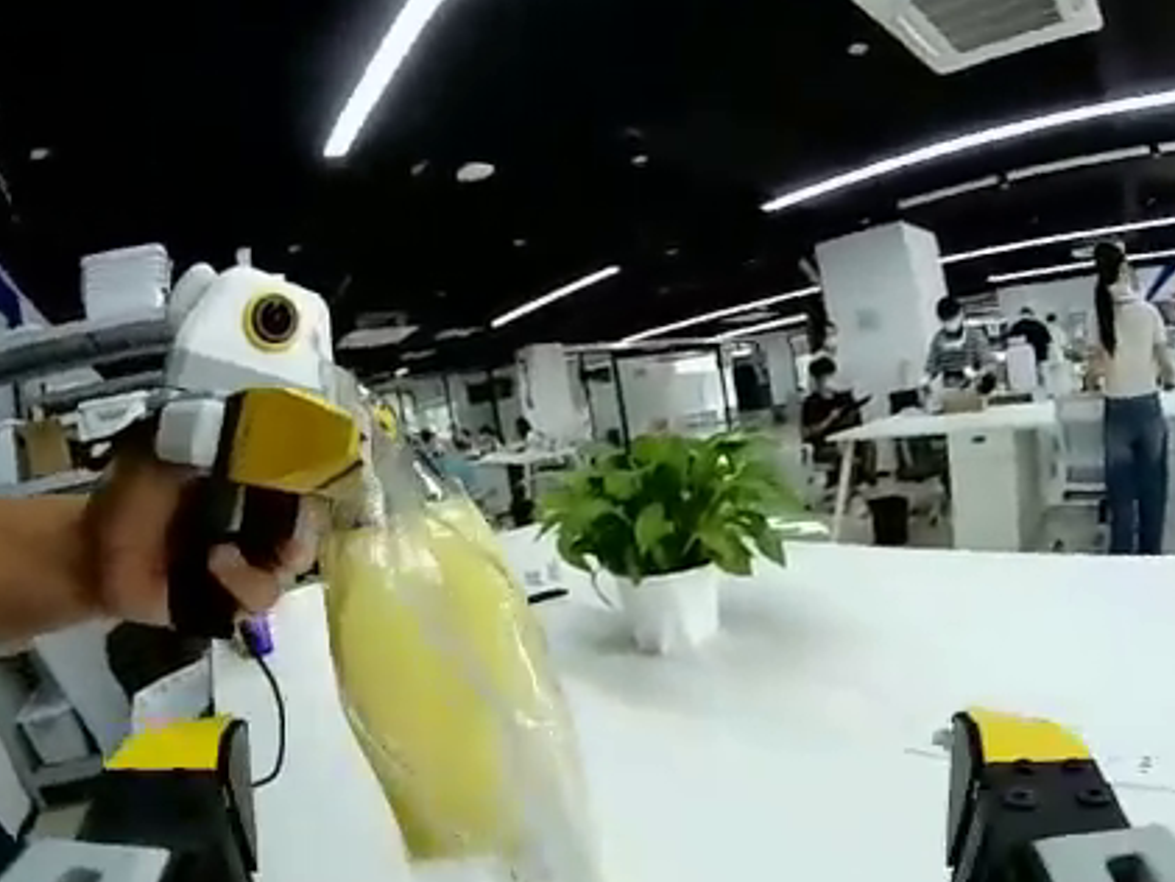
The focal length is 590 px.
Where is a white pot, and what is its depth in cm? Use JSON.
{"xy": [674, 609], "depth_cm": 80.3}
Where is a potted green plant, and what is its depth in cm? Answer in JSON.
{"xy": [662, 512], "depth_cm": 74.0}
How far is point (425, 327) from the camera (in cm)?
553.0
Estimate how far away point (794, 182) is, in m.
3.765
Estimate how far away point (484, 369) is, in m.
5.874
